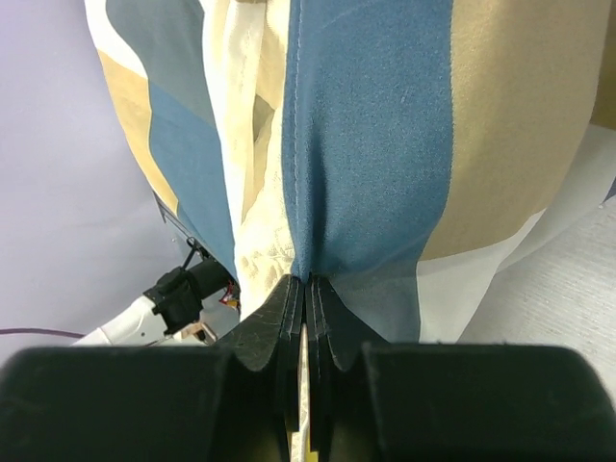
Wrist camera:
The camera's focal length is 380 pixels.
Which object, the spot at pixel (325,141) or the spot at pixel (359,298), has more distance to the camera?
The spot at pixel (359,298)
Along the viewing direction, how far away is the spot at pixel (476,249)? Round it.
0.13m
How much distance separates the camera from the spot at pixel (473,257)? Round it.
0.14m
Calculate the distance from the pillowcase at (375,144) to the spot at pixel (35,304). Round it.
0.94m
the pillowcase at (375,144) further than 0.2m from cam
No
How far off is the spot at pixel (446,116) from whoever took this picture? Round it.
0.11m
